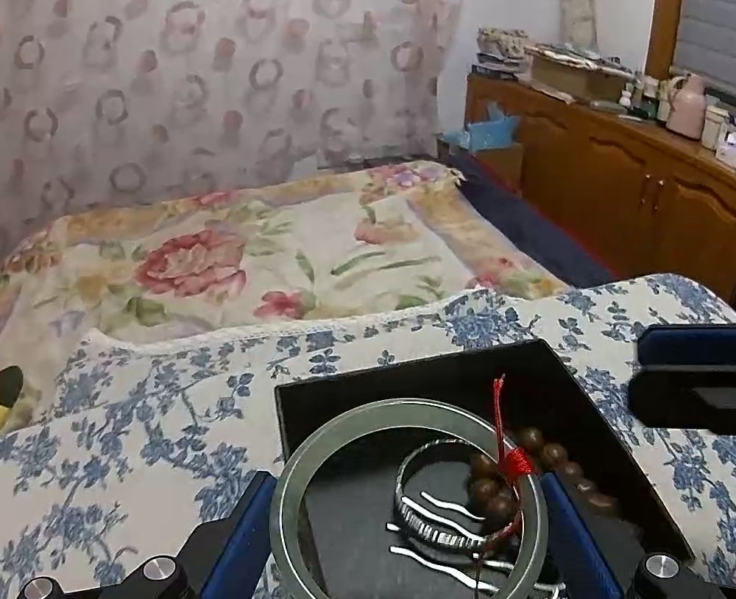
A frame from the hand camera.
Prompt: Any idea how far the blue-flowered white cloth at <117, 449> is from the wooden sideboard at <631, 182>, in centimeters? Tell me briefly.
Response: Approximately 157.9 centimeters.

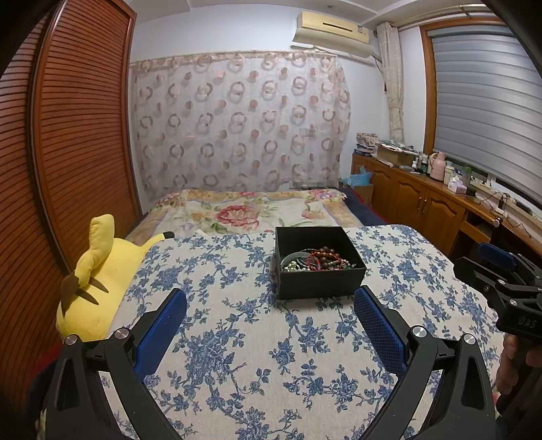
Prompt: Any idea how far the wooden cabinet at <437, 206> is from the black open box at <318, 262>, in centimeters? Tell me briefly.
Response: Approximately 139.1 centimeters.

